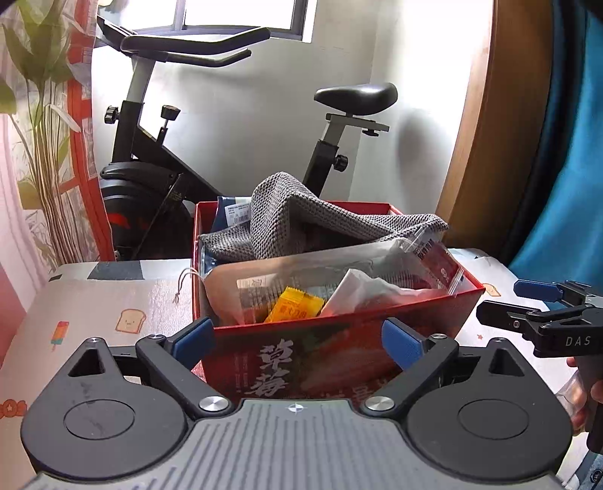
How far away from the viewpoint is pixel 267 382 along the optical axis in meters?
0.23

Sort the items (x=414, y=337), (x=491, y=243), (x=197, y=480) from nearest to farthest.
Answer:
(x=197, y=480) < (x=414, y=337) < (x=491, y=243)

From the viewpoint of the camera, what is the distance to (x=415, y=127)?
0.74 metres

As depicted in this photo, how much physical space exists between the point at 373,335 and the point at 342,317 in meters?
0.04

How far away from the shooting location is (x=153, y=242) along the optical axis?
2.577ft

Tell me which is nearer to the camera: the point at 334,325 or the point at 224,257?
the point at 334,325

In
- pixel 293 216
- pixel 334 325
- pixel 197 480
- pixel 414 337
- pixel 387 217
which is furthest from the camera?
pixel 387 217

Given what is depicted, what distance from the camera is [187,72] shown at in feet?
2.59

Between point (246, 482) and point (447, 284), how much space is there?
0.27 meters

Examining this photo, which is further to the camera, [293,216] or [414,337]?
[293,216]

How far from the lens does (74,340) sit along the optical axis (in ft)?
0.90

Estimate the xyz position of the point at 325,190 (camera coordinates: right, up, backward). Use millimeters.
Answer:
(115, 282, -1194)

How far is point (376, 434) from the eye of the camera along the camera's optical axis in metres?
0.05

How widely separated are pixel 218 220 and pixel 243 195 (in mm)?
824

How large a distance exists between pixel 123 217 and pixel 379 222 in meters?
0.75

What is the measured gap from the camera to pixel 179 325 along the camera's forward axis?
339mm

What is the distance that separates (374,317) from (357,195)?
99.9cm

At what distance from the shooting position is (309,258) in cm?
24.4

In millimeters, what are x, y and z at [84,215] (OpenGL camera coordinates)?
(-471, 88, -485)

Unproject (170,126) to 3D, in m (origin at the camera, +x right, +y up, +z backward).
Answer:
(-0.471, 0.475, -0.884)

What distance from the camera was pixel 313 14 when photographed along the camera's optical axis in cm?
76.6

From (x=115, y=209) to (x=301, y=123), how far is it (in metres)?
0.73

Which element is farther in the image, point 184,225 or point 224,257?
point 184,225
